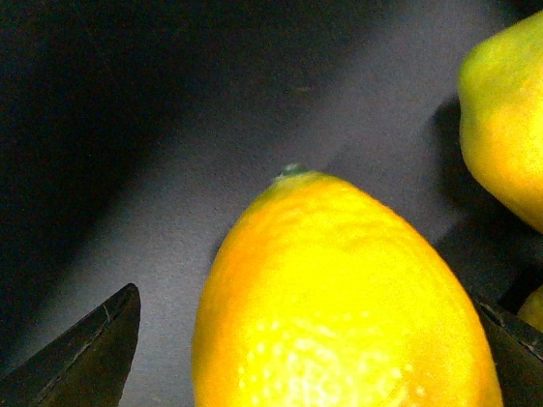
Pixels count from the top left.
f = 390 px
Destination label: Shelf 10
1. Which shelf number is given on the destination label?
The destination label gives shelf number 10.
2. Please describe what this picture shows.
The picture is a close view of rounded yellow objects resembling fruit on a dark surface, with dark, curved gripper tips visible at the lower edges.
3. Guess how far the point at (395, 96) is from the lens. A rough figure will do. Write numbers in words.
five inches
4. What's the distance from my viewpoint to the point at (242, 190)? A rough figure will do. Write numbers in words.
five inches
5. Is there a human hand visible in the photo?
No, there is not.
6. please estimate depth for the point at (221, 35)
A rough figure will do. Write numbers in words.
five inches
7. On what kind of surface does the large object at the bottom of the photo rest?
On a dark, plain surface.
